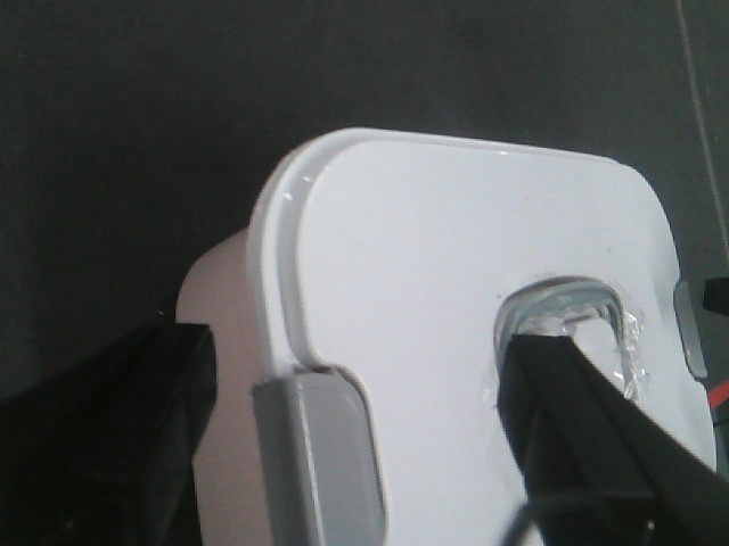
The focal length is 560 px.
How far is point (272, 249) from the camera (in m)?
0.186
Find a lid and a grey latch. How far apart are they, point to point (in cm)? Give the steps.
Lid: pixel (455, 261), depth ≈ 22.8 cm
Grey latch: pixel (319, 454), depth ≈ 17.3 cm
Offset in the image plane ≈ 7.8 cm
Depth offset = 22.8 - 17.3 = 5.5 cm
Distance = sqrt(offset in the image plane^2 + depth offset^2) = sqrt(7.8^2 + 5.5^2) = 9.5 cm
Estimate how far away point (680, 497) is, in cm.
6.8
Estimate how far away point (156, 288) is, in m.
0.307
